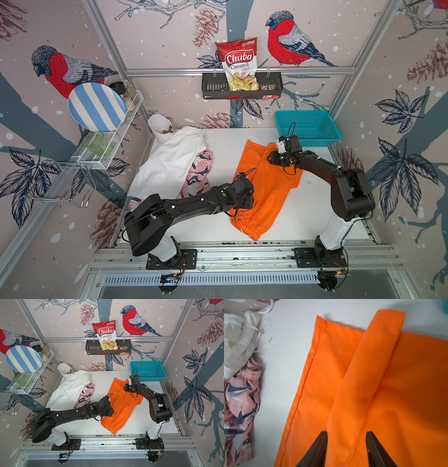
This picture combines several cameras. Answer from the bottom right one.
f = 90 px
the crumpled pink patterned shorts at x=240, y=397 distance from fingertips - 33.0 cm.
